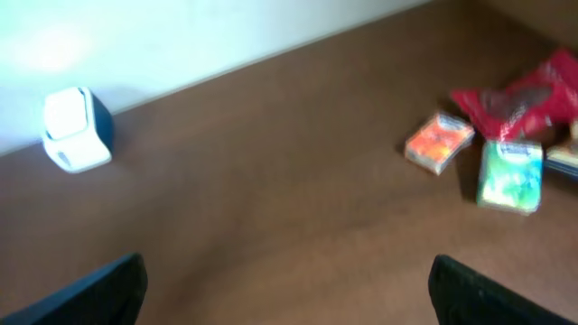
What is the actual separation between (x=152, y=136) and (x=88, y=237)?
0.199m

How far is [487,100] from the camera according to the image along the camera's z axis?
1.301 feet

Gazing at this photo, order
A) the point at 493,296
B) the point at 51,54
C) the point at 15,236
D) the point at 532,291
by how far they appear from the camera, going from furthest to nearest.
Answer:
the point at 51,54
the point at 15,236
the point at 532,291
the point at 493,296

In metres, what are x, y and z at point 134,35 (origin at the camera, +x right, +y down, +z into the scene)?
(-0.273, -0.225, 0.520)

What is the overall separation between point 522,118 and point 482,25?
28.9 cm

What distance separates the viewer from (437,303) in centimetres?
9.0

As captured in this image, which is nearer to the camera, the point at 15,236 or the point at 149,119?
the point at 15,236

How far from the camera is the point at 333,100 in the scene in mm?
509

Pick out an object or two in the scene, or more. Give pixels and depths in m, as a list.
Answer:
- orange packet [439, 143]: 0.381 m

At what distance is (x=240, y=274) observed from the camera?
355 millimetres

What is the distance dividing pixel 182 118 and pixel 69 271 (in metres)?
0.299

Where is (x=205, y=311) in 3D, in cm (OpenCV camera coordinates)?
(-9.4, 17.3, 33.7)

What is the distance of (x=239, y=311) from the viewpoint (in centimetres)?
33.0

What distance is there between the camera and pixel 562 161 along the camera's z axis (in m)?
0.318

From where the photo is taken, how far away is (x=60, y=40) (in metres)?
0.493

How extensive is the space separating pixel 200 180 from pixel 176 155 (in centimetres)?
7.9

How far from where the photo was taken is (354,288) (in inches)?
12.65

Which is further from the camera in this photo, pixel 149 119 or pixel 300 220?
pixel 149 119
